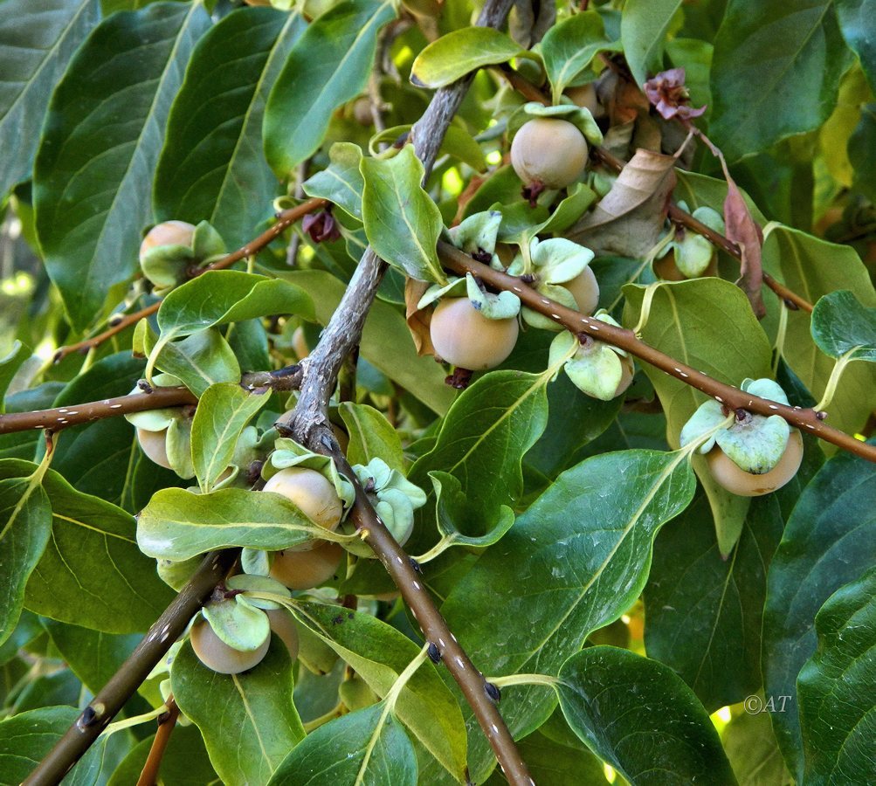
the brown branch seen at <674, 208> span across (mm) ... 3
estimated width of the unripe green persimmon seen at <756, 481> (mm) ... 19
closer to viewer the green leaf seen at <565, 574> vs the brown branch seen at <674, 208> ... green leaf
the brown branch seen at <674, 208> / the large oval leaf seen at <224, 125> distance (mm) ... 137
